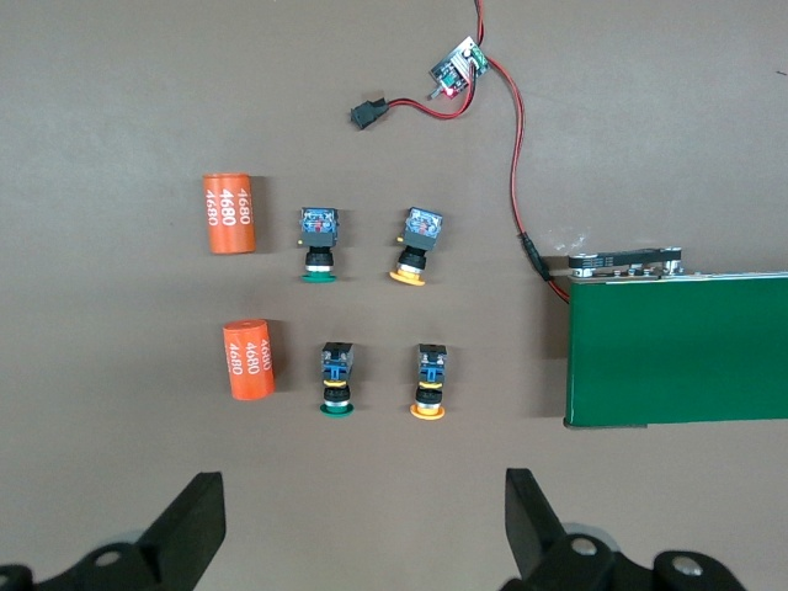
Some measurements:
Prompt: Tapping the orange cylinder at (228, 190) on its left side as the camera sees it: will that move the orange cylinder at (228, 190) away from the black connector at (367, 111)?
Response: No.

Prompt: Pushing it away from the image centre, which direction does the orange cylinder at (228, 190) go: right or left?
Response: Left.

